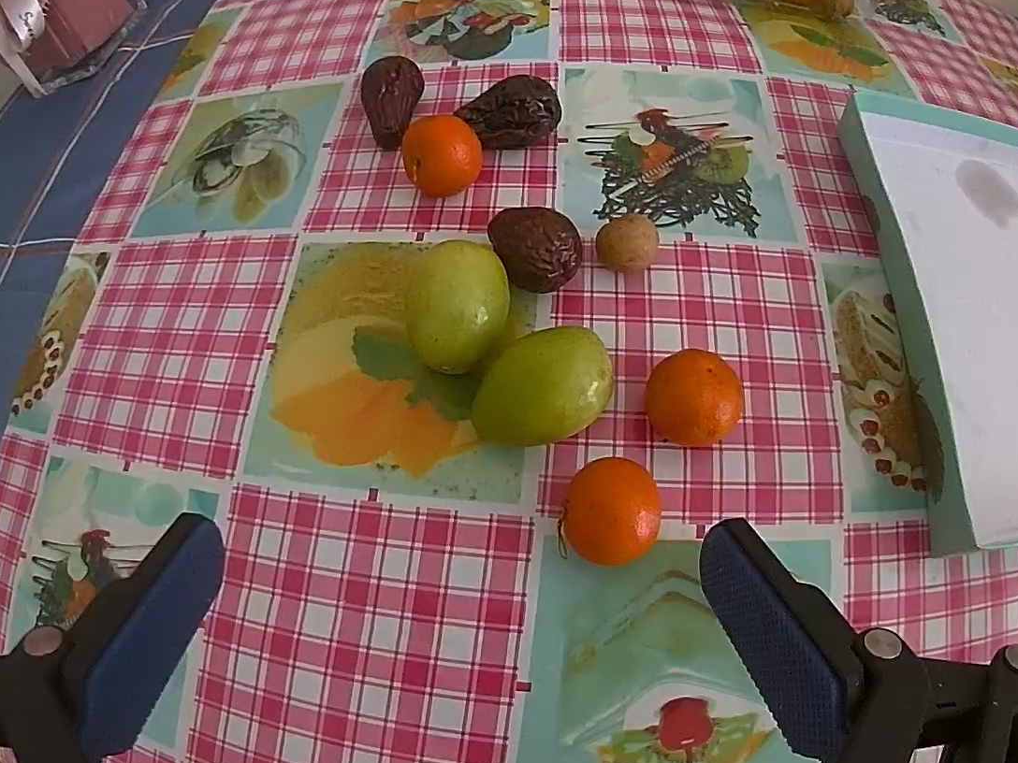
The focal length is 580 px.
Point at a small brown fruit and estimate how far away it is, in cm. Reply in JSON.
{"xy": [626, 242], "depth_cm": 21.9}
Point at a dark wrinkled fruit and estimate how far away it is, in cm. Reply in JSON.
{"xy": [538, 246], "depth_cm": 21.5}
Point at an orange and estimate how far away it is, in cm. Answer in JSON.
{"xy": [693, 394], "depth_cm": 18.1}
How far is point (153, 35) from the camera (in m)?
0.414
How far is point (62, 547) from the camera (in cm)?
21.7
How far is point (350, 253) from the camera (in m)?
0.263
